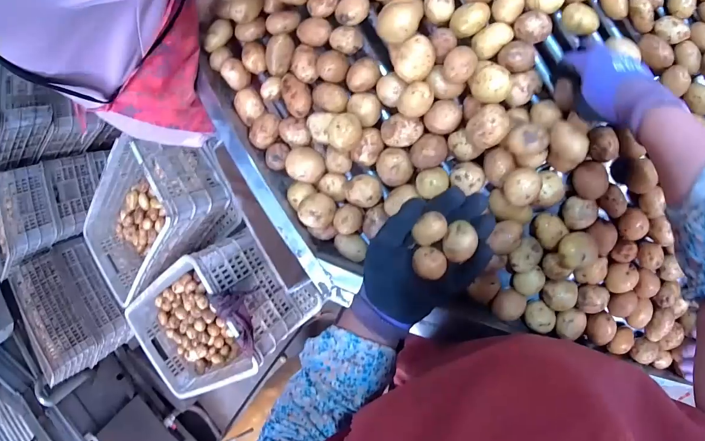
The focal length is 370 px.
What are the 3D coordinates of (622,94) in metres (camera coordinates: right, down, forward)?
(0.221, -0.112, 0.239)

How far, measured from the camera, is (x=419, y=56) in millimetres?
356

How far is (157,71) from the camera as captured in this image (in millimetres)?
393

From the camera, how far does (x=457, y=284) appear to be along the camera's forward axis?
34.4 centimetres

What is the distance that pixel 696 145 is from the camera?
0.599 feet

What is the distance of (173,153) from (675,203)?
1165 millimetres

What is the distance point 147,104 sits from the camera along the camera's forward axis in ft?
1.40

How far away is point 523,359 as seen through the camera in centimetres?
24.3

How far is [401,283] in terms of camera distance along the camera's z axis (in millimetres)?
341

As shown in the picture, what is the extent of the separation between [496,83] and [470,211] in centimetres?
13.6

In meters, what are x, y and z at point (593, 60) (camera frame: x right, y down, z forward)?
(0.227, -0.165, 0.285)

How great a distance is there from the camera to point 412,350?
18.36 inches

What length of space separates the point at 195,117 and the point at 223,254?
52.8 centimetres

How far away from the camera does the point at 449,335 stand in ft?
1.46

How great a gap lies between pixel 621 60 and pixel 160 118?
57.1 centimetres

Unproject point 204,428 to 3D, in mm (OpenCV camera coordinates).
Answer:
(-1013, 1243, 1933)
